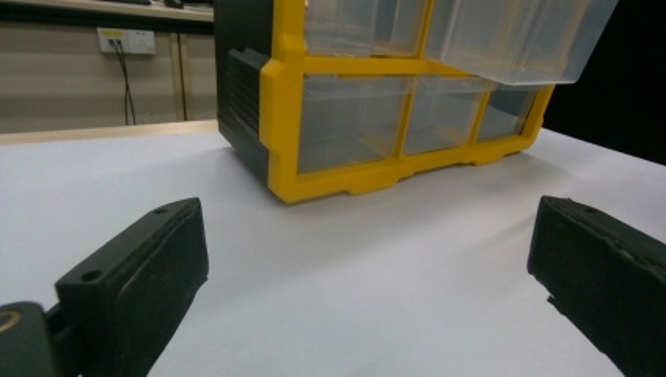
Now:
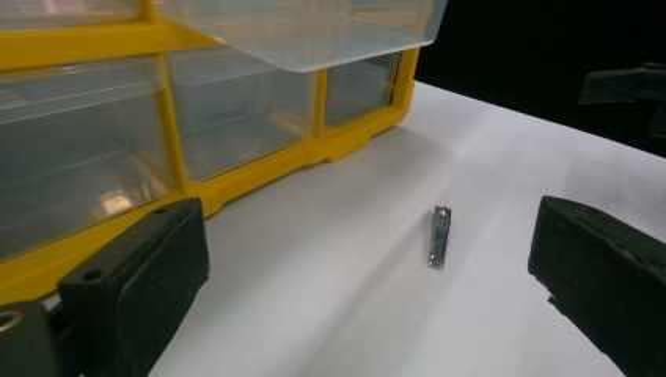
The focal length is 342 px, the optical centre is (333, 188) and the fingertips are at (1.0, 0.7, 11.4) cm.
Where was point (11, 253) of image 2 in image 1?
[304, 172]
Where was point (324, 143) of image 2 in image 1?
[474, 150]
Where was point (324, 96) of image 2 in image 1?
[481, 118]
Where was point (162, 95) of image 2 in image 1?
[410, 96]
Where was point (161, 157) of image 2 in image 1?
[387, 136]
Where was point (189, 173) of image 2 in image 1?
[401, 149]
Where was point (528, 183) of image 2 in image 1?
[642, 203]
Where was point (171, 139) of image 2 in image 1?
[402, 124]
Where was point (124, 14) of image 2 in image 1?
[408, 54]
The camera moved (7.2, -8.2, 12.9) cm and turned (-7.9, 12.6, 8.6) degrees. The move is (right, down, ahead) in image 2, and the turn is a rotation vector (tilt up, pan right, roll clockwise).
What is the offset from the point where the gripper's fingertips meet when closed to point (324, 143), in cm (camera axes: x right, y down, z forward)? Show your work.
Same point in image 1: (474, 150)
Lens distortion: small
Without the rotation = (474, 150) rotated by (7.9, -12.6, -8.6) degrees = (385, 90)
Shift in x = 385 − 324 = 61 px
Pixels from centre = 385 − 333 = 52 px
Depth = (focal length × move right − pixels from centre × move ahead) / shift = (342 × 7.2 − 52 × 12.9) / 61 = (2462.4 − 670.8) / 61 = 1791.6 / 61 = 29.4 cm
Right of the camera = (x − centre x) × depth / focal length = (324 − 333) × 29.4 / 342 = -0.8 cm
Down from the camera = (y − centre y) × depth / focal length = (143 − 188) × 29.4 / 342 = -3.9 cm
From the fingertips = (right, down, depth) − fingertips = (-0.8, -3.9, 29.4) − (1.0, 0.7, 11.4) = (-1.8, -4.6, 18.0) cm
Between the fingers? no
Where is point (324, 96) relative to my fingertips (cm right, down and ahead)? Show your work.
Same point in image 1: (481, 118)
Lens distortion: small
Without the rotation = (481, 118) rotated by (7.9, -12.6, -8.6) degrees = (388, 58)
Shift in x = 388 − 324 = 64 px
Pixels from centre = 388 − 333 = 55 px
Depth = (focal length × move right − pixels from centre × move ahead) / shift = (342 × 7.2 − 55 × 12.9) / 64 = (2462.4 − 709.5) / 64 = 1752.9 / 64 = 27.4 cm
Right of the camera = (x − centre x) × depth / focal length = (324 − 333) × 27.4 / 342 = -0.7 cm
Down from the camera = (y − centre y) × depth / focal length = (96 − 188) × 27.4 / 342 = -7.4 cm
From the fingertips = (right, down, depth) − fingertips = (-0.7, -7.4, 27.4) − (1.0, 0.7, 11.4) = (-1.7, -8.1, 16.0) cm
Between the fingers? no
